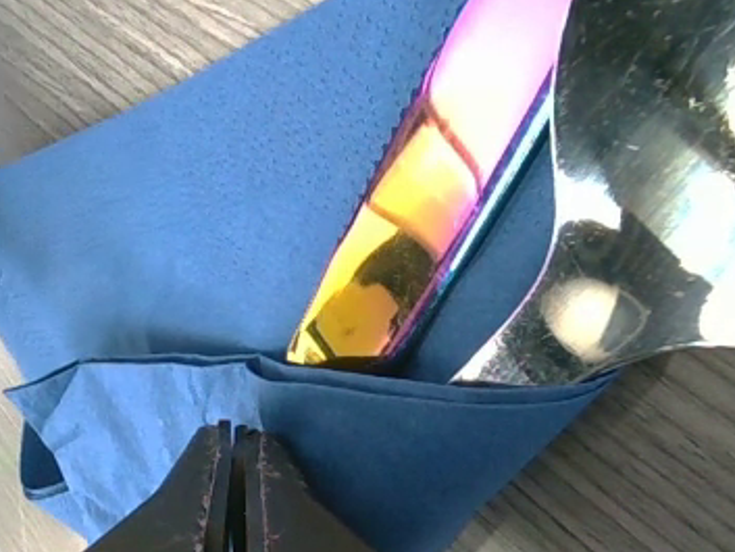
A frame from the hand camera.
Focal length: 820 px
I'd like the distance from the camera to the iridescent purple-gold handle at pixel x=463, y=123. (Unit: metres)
The camera is 0.102 m from the iridescent purple-gold handle at pixel x=463, y=123.
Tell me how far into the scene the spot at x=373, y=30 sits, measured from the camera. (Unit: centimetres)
It's roughly 11.3 cm from the lens.
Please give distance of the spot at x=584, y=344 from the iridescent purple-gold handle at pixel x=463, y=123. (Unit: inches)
Close to 1.2 in.
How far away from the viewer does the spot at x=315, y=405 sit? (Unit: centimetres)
Close to 12.7 cm.
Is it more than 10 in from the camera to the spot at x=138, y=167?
Nope.
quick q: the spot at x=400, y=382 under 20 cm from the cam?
Yep.
